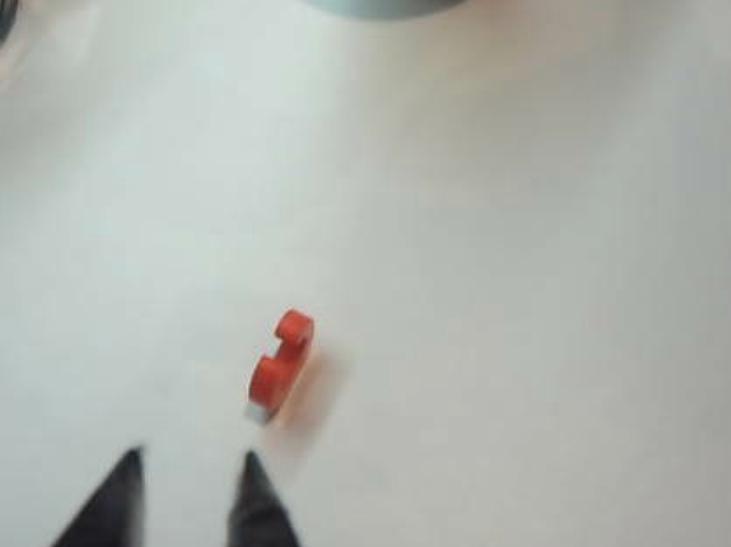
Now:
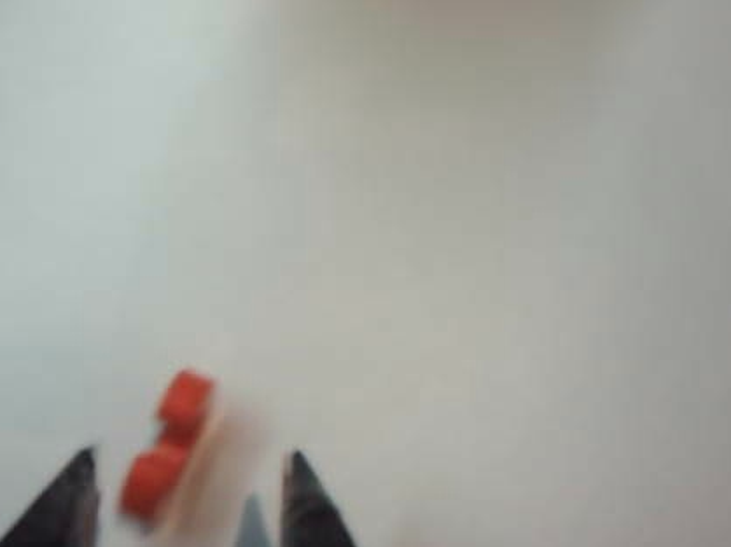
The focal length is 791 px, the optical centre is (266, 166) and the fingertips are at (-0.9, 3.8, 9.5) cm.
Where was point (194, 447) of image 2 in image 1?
[300, 363]
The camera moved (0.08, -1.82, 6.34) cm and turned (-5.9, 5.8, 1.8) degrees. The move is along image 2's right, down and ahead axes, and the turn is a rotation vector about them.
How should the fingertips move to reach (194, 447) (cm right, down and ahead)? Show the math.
In image 1: (300, 363)
Lens distortion: small
Without the rotation = (300, 363) rotated by (5.9, -5.8, -1.8) degrees = (225, 278)
Parallax in y = 278 - 447 = -169 px
Pixels from centre = 278 - 166 = 112 px
Depth = (focal length * move down - pixels from centre * move ahead) / parallax = (791 * (-1.82) - 112 * 6.34) / (-169) = (-1439.62 - 710.08) / (-169) = -2149.7 / (-169) = 12.7 cm
Right of the camera = (x - centre x) * depth / focal length = (194 - 266) * 12.7 / 791 = -1.2 cm
Down from the camera = (y - centre y) * depth / focal length = (447 - 166) * 12.7 / 791 = 4.5 cm
Offset = (right, down, depth) - fingertips = (-1.2, 4.5, 12.7) - (-0.9, 3.8, 9.5) = (-0.3, 0.7, 3.2) cm
Between the fingers? no
